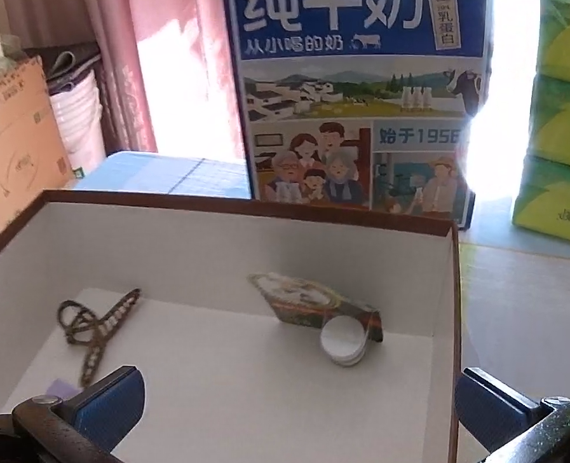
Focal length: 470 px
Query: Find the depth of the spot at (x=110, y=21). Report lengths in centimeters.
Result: The spot at (x=110, y=21) is at a depth of 135.6 centimeters.
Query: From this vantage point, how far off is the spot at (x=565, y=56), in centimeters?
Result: The camera sees the spot at (x=565, y=56) at a depth of 35.4 centimeters.
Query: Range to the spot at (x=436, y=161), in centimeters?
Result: From the lens, the spot at (x=436, y=161) is about 42.6 centimeters away.
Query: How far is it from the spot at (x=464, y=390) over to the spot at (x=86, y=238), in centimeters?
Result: Between the spot at (x=464, y=390) and the spot at (x=86, y=238), the distance is 36.1 centimeters.
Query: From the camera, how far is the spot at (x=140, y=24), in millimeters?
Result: Measured from the camera, the spot at (x=140, y=24) is 1382 millimeters away.
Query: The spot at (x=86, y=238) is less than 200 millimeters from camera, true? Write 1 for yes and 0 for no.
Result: 0
